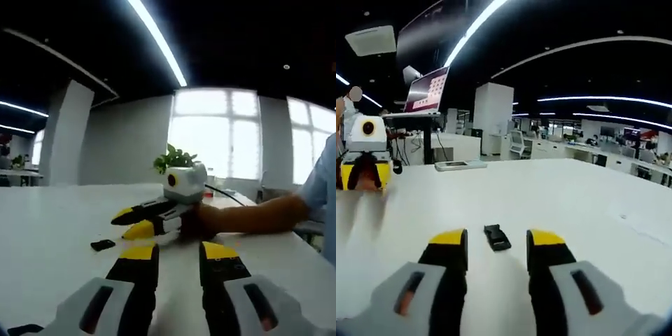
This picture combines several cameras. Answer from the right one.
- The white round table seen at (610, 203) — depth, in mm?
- 252 millimetres.
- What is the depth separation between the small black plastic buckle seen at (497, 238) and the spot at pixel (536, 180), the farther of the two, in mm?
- 245 millimetres.
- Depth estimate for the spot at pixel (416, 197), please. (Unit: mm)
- 225 millimetres.
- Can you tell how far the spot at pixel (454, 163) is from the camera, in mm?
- 442 millimetres.
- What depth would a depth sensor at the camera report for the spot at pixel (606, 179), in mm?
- 459 millimetres.
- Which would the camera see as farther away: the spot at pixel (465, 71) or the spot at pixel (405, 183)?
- The spot at pixel (465, 71).
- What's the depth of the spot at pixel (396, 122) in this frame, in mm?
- 425 millimetres.
